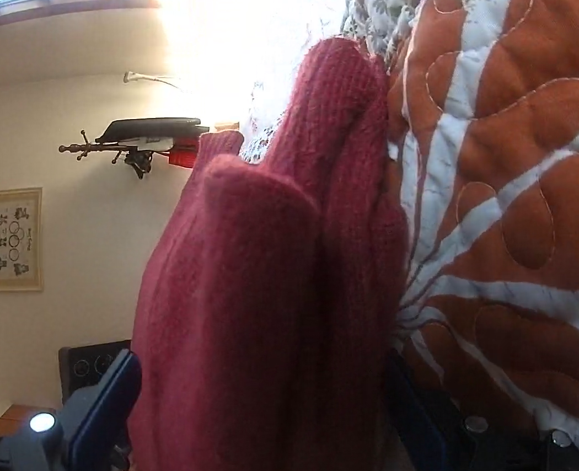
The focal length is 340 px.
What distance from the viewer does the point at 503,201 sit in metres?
0.08

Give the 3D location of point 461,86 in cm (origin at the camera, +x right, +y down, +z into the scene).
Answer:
(5.5, -4.7, 8.9)

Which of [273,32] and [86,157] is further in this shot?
[86,157]

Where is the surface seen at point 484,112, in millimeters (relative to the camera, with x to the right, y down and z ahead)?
(57, -37, 82)

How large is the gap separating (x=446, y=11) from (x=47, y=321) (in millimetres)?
3201

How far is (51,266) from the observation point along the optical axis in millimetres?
2361

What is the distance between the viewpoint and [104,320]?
2481 mm

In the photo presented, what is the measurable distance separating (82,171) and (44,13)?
142.3cm

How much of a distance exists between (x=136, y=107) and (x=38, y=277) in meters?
1.73

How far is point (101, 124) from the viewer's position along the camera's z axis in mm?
2524

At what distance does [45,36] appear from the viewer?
176.0 centimetres

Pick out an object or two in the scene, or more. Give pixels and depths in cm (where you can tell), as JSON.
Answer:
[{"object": "bedspread", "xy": [561, 236]}, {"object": "sweater", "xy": [257, 347]}, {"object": "coat rack", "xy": [125, 145], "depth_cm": 228.7}]

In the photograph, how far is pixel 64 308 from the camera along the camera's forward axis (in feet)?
7.80

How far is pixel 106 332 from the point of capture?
8.130 feet

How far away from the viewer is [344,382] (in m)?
0.10

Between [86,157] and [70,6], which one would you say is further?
[86,157]

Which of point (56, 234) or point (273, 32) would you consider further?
point (56, 234)

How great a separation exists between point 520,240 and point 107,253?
9.565ft
